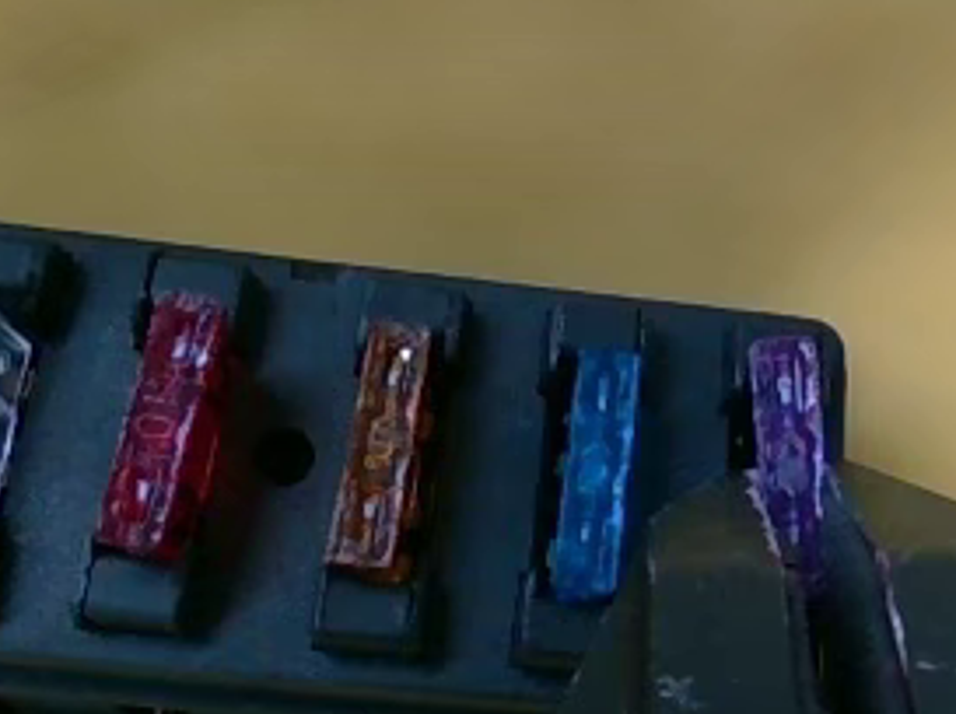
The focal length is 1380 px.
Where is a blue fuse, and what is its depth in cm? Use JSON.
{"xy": [604, 407], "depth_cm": 11.7}
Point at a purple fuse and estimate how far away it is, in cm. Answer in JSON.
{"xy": [782, 365], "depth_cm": 11.1}
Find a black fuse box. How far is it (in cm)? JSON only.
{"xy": [236, 677], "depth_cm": 11.1}
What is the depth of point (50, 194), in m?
0.15
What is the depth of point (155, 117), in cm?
15.2
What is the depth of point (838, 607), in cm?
8.2
